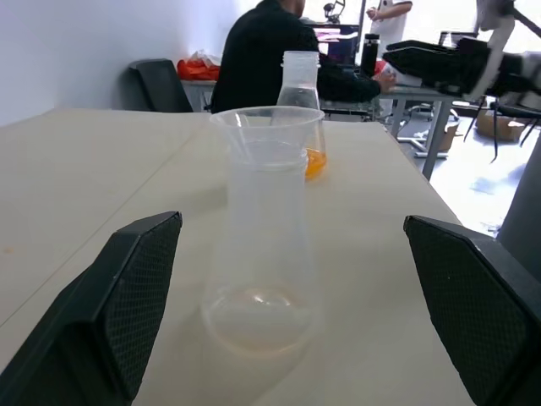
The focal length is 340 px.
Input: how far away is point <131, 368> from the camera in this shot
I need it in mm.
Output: 66 mm
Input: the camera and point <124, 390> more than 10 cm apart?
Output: no
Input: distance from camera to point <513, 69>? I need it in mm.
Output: 332 mm
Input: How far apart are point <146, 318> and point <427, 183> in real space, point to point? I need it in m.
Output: 0.493 m
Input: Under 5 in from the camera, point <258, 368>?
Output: no
